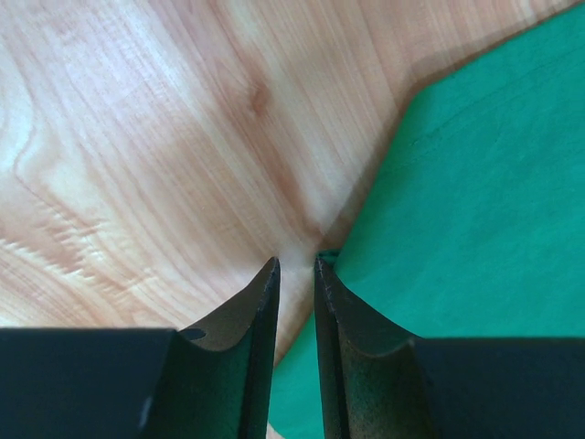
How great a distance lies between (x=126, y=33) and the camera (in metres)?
0.105

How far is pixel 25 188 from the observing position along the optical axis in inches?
4.71

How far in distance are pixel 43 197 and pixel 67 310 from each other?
50 mm

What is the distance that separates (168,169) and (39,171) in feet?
0.136

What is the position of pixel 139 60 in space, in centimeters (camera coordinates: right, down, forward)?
(-4.9, -5.0, 10.9)

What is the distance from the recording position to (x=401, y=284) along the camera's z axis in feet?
0.549

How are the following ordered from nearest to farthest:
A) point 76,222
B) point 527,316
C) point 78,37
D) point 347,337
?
point 347,337 → point 78,37 → point 76,222 → point 527,316

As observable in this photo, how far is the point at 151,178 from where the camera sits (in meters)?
0.126

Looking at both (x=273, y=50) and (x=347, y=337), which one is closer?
(x=347, y=337)

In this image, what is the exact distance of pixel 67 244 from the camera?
0.431ft

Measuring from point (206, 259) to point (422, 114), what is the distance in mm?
100

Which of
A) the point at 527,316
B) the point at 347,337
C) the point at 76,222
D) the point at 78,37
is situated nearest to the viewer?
the point at 347,337

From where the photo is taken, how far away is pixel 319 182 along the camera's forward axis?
0.138m

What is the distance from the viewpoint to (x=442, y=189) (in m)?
0.146

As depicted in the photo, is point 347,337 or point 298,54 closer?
point 347,337

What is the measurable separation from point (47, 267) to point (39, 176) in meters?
0.037

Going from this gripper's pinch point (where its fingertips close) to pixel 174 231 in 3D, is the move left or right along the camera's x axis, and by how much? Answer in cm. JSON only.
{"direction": "left", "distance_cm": 4.7}

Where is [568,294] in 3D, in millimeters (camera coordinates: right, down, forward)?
(145, 39, 190)

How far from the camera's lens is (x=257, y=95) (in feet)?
0.392

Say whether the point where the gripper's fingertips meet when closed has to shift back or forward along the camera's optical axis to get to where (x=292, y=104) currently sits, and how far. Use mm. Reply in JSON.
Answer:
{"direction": "back", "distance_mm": 26}

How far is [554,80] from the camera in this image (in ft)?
0.429

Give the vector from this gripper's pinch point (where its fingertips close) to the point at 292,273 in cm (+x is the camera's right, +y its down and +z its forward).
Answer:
(-0.2, 0.2, 0.6)

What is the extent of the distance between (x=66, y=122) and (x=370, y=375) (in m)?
0.119

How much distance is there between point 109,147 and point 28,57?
0.032 m

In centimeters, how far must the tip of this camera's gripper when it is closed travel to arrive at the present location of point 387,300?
5.1

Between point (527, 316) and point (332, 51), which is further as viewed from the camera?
point (527, 316)

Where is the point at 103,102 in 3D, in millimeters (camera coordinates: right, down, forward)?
(-62, -38, 112)
